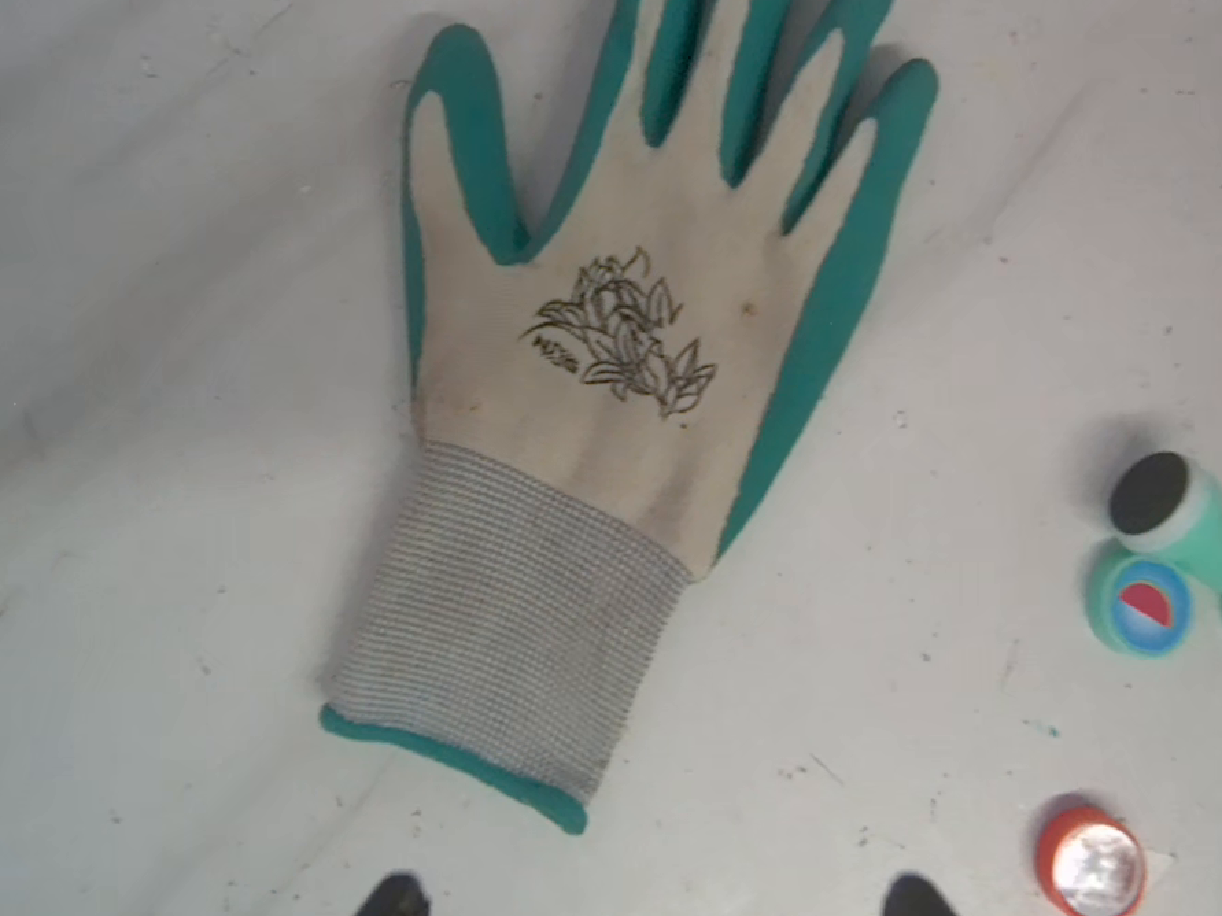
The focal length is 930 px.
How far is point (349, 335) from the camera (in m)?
0.238
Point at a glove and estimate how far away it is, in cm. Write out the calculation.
Location: (628, 340)
Edges: (403, 240), (810, 412)
Apparent size = sqrt((810 - 403)^2 + (412 - 240)^2) = 442 px
Real size ≈ 11.0 cm
Depth = focal length * real size / apparent size = 930 * 11.0 / 442 = 23.1 cm
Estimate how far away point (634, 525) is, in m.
0.230
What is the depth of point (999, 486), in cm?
25.0
